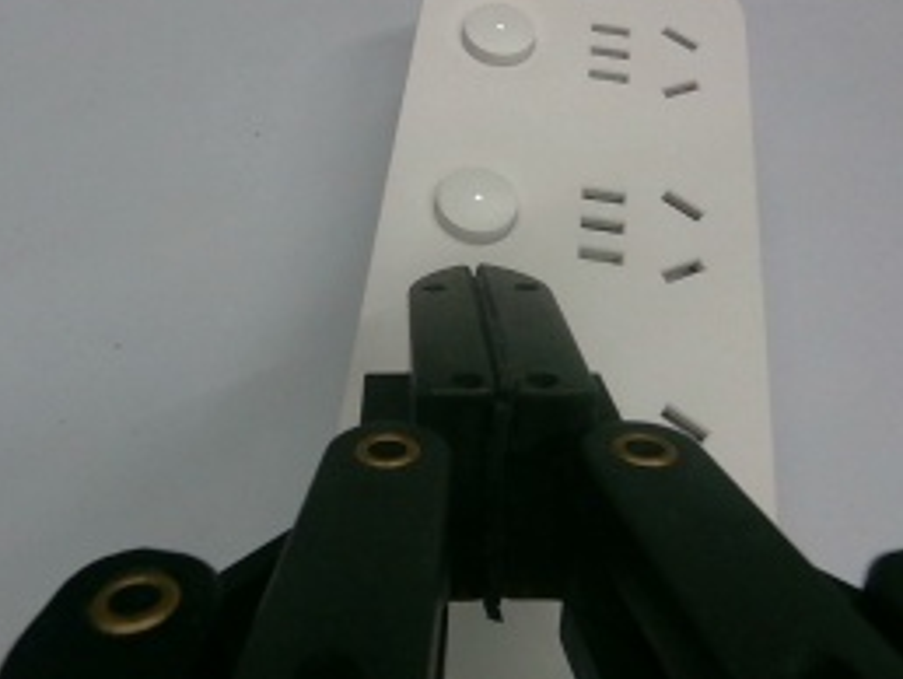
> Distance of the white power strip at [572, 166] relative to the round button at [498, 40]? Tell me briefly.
Around 3.2 cm, point to point.
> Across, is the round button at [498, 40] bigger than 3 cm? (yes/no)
no
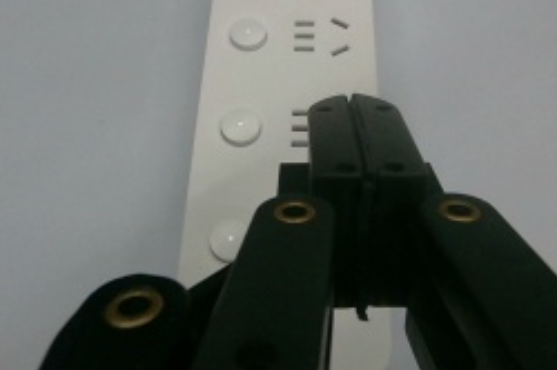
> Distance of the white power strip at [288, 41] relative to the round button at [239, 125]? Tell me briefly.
Around 4.4 cm, point to point.
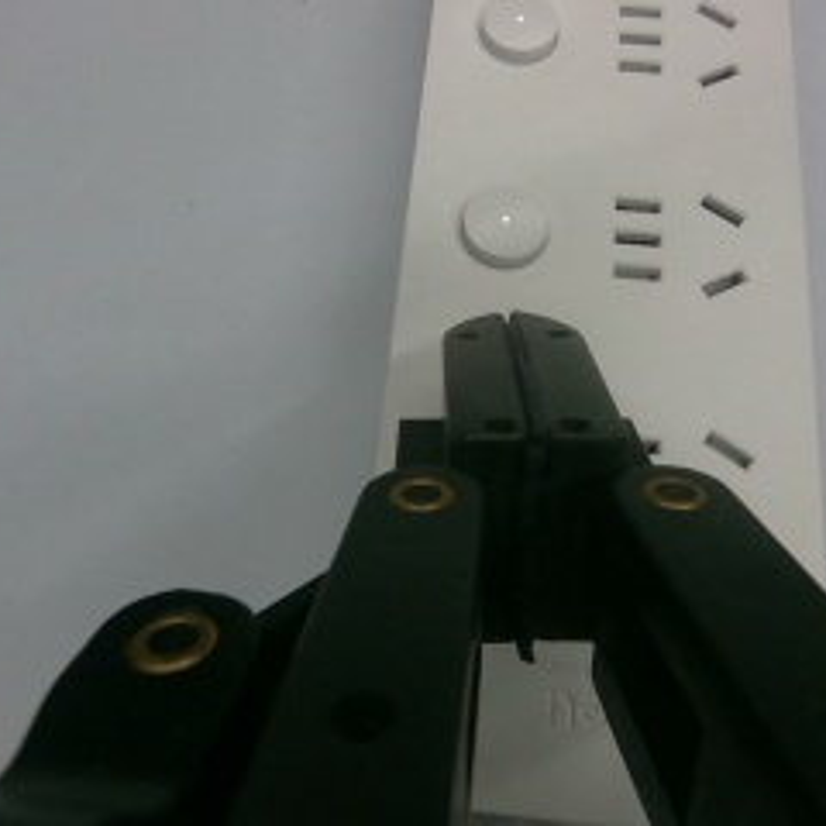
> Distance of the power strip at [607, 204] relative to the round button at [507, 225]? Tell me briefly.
Around 1.8 cm, point to point.
